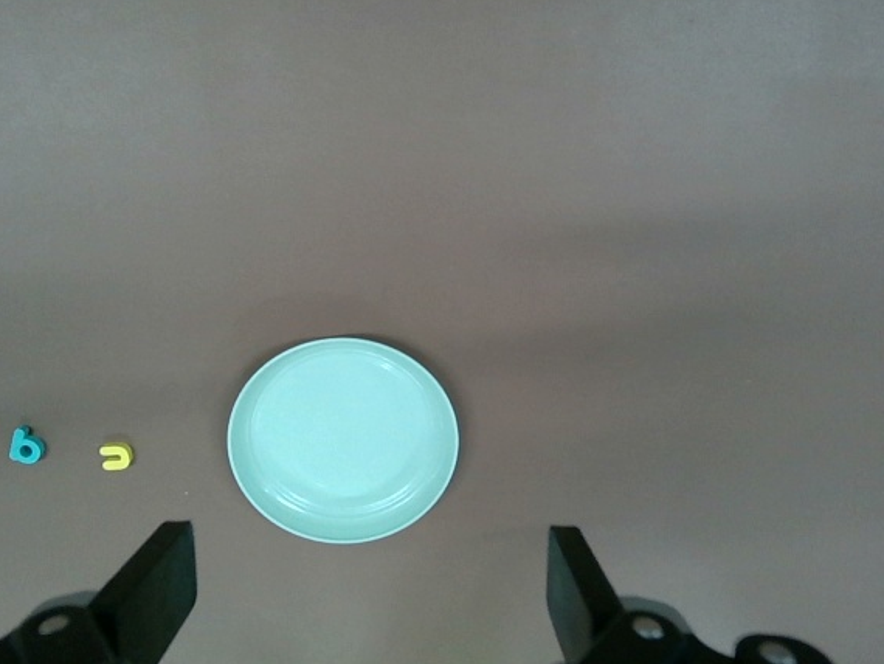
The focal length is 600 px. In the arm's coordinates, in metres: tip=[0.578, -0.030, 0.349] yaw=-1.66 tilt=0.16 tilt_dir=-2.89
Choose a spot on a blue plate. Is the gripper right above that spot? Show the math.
Blue plate: pixel (341, 438)
Going straight down, the gripper lands at: (375, 281)
Offset right in the picture ~ -0.033 m
Offset up in the picture ~ -0.143 m
Picture right, in the arm's axes = (cos(yaw), sin(yaw)) = (cos(-1.66), sin(-1.66)) = (-0.089, -0.996)
Picture up, in the arm's axes = (-sin(yaw), cos(yaw)) = (0.996, -0.089)
Move = offset right * picture right + offset up * picture up = -0.033 * (-0.089, -0.996) + (-0.143) * (0.996, -0.089) = (-0.139, 0.046) m
Target = tip + move = (0.578, -0.030) + (-0.139, 0.046) = (0.439, 0.016) m
Length of the move = sqrt((-0.139)**2 + 0.046**2) = 0.146 m
Lined up (within 0.02 m)? 0.146 >= 0.02, so no
